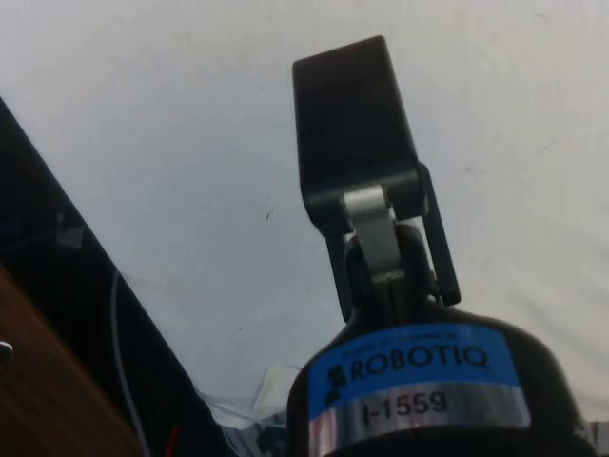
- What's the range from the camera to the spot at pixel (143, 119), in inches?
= 24.0
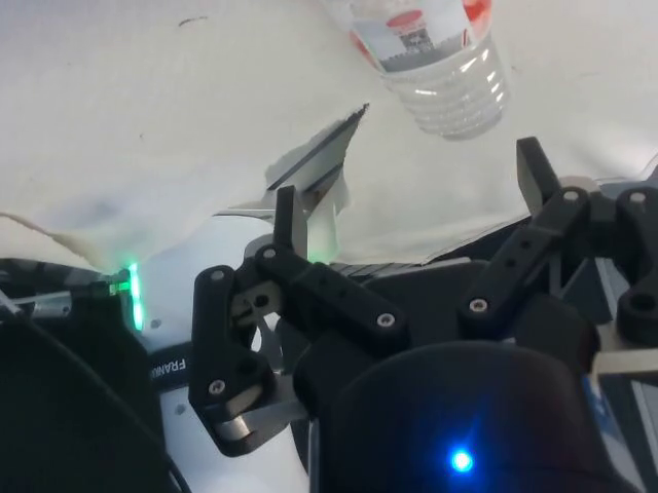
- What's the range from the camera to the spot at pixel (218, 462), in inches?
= 20.4
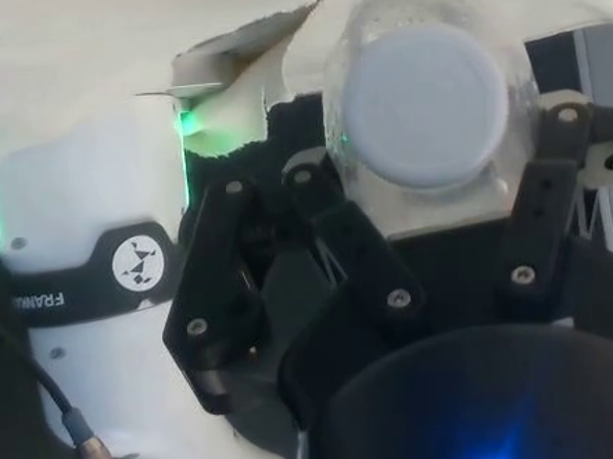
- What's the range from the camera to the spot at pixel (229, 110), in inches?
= 23.5
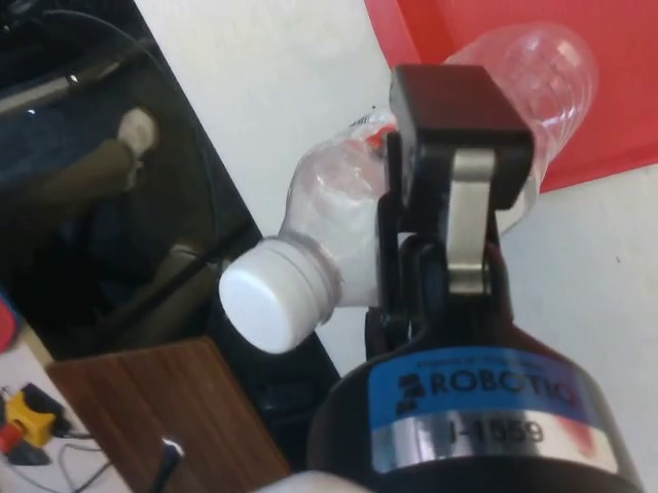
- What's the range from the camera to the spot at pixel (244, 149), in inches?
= 21.3
